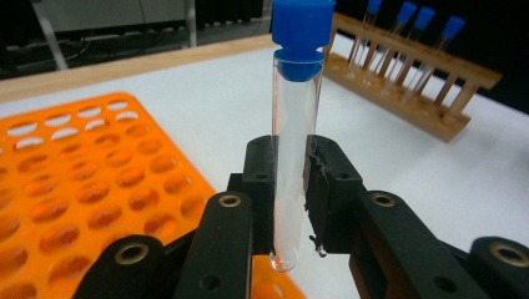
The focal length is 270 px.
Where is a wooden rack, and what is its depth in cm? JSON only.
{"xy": [439, 118], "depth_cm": 35.3}
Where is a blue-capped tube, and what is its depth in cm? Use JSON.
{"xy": [302, 23], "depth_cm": 5.6}
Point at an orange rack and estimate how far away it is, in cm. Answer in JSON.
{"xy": [101, 183], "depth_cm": 17.2}
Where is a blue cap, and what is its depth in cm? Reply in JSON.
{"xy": [456, 21], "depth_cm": 29.9}
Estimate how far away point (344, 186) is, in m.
0.07
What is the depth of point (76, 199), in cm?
16.0
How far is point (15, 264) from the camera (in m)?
0.13
